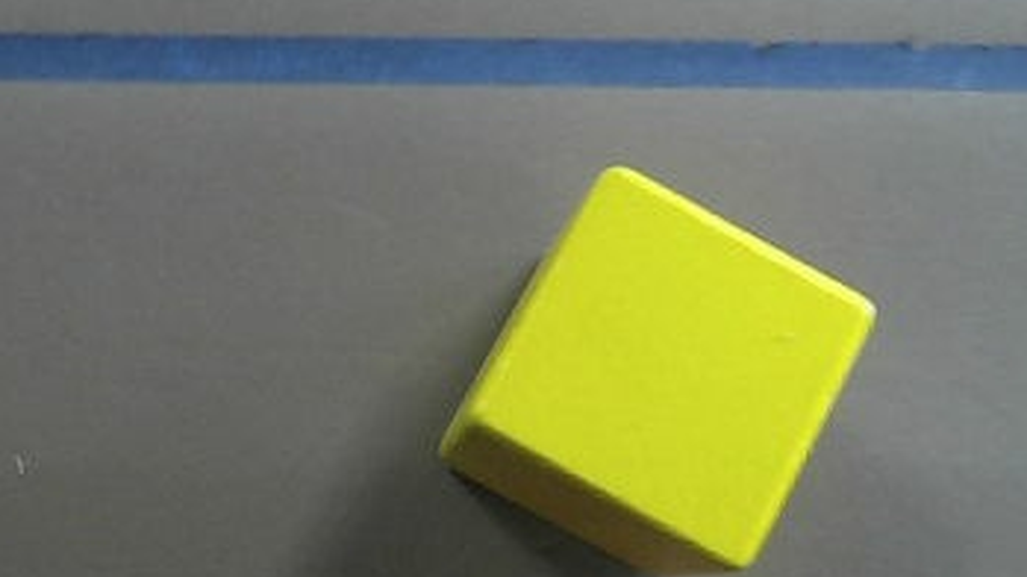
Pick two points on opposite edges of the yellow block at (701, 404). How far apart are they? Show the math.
Actual size: about 5.0 cm
Edge pixels: (518, 305), (802, 459)
Apparent size = sqrt((802 - 518)^2 + (459 - 305)^2) = 323 px
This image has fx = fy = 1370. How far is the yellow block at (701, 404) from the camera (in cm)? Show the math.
Depth = focal length * actual size / apparent size = 1370 * 5.0 / 323 = 21.2 cm
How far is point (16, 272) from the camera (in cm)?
26.2
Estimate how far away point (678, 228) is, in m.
0.217
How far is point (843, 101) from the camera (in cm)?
27.2
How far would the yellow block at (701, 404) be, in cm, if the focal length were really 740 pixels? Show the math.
Depth = focal length * actual size / apparent size = 740 * 5.0 / 323 = 11.5 cm
